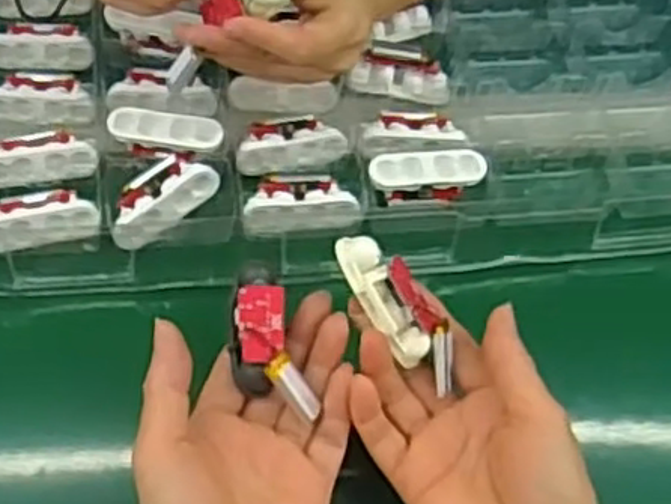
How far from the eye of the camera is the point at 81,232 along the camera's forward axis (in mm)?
501

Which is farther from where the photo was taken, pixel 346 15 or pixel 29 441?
pixel 29 441

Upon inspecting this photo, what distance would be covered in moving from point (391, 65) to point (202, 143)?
129 millimetres

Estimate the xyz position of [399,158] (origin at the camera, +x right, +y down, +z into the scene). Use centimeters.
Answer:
(3.4, -5.1, 53.3)

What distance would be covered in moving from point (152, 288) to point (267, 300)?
0.305 ft

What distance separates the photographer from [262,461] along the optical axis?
415mm

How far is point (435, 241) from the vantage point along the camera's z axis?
0.537 m

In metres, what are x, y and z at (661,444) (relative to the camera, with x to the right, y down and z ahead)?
(0.160, 0.096, 0.493)

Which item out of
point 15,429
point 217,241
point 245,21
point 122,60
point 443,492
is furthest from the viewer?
point 15,429

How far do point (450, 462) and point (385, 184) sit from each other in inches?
6.59

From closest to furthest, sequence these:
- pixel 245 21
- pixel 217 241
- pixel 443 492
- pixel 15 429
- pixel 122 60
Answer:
pixel 443 492 → pixel 245 21 → pixel 217 241 → pixel 122 60 → pixel 15 429

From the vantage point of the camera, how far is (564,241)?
535 mm

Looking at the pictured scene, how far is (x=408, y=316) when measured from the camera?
432 millimetres

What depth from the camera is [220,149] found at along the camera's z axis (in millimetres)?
526

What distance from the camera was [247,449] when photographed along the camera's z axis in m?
0.418

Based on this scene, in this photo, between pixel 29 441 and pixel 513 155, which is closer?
pixel 513 155

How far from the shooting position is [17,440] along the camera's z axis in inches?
29.56

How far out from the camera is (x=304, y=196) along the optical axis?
529 millimetres

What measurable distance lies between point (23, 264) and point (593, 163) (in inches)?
12.81

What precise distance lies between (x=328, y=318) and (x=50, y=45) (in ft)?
0.853

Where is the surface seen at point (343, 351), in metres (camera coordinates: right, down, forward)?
(0.003, 0.045, 0.433)

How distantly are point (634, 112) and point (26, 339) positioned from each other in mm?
476
